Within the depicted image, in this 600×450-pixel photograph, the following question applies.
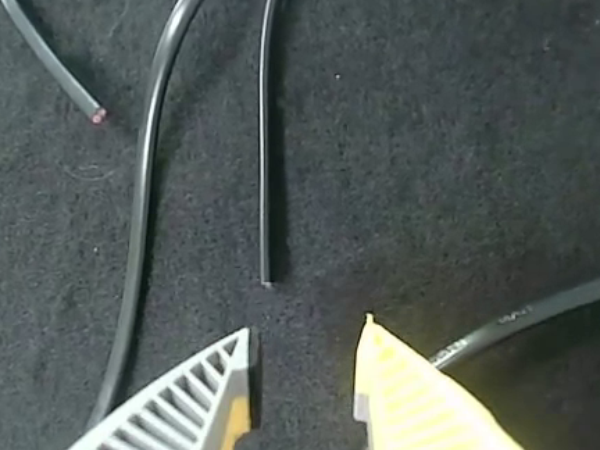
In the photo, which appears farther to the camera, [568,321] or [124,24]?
[124,24]

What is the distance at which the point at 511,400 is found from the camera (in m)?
0.133

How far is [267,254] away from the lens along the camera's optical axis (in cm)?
15.0

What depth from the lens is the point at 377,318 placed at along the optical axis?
5.62 inches

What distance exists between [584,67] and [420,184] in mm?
40

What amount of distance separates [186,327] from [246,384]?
0.146ft

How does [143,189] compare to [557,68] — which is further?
[143,189]

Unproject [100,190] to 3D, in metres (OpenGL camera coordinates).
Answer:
(-0.053, 0.009, -0.167)

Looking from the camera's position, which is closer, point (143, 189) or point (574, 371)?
point (574, 371)

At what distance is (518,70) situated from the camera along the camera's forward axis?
0.451 feet

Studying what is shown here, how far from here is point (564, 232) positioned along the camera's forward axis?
0.132 meters

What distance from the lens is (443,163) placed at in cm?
14.1

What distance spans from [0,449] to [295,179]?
11.1 centimetres

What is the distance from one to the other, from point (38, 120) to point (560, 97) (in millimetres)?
132

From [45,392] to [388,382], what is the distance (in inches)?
4.18

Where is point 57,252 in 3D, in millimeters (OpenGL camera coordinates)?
(-66, -7, -170)

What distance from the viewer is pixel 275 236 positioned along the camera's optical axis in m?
0.151

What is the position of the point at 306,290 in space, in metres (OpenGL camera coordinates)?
(0.001, -0.016, -0.148)

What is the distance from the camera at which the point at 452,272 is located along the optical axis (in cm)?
13.8

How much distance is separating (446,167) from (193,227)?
63 millimetres

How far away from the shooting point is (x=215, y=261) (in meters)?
0.155
